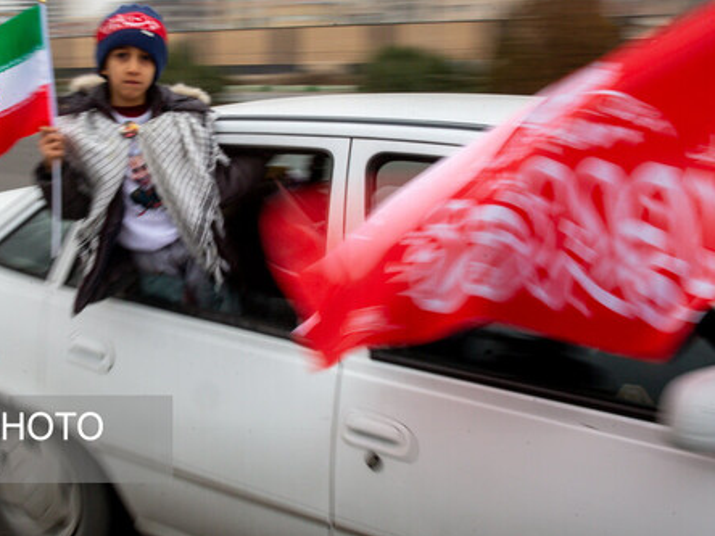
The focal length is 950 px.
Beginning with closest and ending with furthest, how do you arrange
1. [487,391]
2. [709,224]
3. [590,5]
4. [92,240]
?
[709,224] → [487,391] → [92,240] → [590,5]

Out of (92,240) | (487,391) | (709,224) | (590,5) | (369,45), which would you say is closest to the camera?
(709,224)

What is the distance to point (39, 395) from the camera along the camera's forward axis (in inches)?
114

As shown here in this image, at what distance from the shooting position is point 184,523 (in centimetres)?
274

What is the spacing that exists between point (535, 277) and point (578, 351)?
1.47 ft

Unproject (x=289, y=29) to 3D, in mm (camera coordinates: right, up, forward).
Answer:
(-1572, 5474, 21602)

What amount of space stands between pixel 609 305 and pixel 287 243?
4.17 ft

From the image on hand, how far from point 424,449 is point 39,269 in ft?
4.80

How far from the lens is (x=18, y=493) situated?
3.11 m

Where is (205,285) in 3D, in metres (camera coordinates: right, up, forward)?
(-0.44, -0.05, 2.75)

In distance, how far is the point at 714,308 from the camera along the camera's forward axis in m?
2.07

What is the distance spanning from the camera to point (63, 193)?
2.74 m

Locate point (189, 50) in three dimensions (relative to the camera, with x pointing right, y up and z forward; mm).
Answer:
(-3590, 4638, 20015)

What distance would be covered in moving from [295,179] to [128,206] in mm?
503

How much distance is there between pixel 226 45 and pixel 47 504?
20477 mm

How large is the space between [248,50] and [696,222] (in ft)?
70.8

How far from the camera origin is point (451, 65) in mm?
14051

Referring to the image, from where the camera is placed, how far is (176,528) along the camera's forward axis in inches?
109

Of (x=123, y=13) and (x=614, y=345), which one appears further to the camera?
(x=123, y=13)

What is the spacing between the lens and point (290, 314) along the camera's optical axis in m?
2.56

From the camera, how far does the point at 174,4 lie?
21860 mm

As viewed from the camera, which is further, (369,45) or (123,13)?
(369,45)
